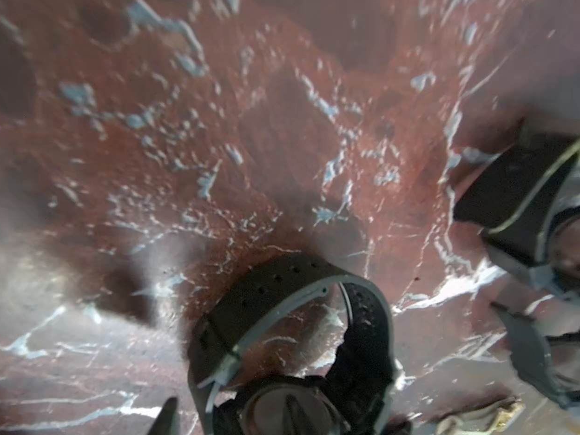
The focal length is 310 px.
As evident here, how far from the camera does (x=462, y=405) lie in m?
0.27

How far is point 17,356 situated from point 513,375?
340 millimetres

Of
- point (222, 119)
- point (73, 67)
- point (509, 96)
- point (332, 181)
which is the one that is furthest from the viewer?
point (509, 96)

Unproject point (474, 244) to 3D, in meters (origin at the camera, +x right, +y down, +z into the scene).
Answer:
(0.086, 0.013, 0.170)

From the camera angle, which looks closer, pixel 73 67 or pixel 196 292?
pixel 73 67

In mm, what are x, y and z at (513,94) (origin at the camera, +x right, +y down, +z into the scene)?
(80, -42, 135)

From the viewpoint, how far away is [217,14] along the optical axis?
0.240ft

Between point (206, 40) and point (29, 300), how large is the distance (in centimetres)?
8.0

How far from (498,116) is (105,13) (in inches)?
5.42

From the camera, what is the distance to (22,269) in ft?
0.23

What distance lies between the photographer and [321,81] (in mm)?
94

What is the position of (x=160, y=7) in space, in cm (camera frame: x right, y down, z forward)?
(-2.9, -4.3, 6.6)

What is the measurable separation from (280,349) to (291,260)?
48 mm

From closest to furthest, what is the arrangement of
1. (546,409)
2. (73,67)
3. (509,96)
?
(73,67) < (509,96) < (546,409)

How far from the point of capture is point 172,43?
7.0cm

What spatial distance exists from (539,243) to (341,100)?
0.10m

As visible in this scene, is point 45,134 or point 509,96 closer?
point 45,134

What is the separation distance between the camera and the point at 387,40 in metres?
0.10

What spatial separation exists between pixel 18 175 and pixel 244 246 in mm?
65

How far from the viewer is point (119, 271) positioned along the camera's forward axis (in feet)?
0.28

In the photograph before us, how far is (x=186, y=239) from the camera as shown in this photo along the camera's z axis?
0.300 ft

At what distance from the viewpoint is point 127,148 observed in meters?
0.07

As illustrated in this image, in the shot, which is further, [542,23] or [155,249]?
[542,23]
